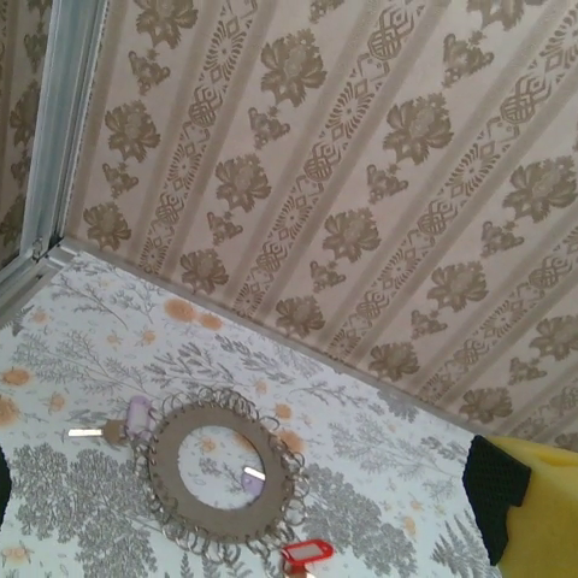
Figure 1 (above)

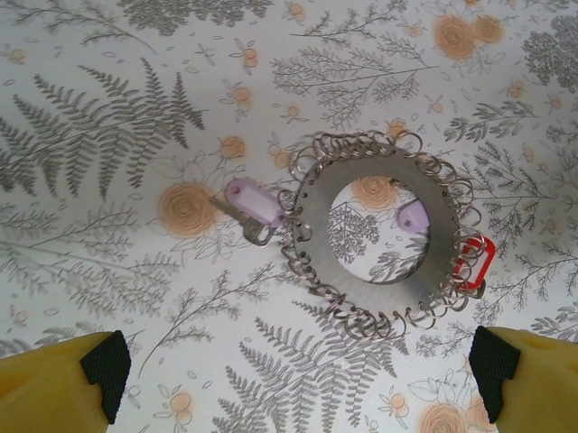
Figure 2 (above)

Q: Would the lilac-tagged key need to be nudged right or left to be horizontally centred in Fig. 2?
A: Left
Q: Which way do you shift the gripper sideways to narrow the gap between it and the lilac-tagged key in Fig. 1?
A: Left
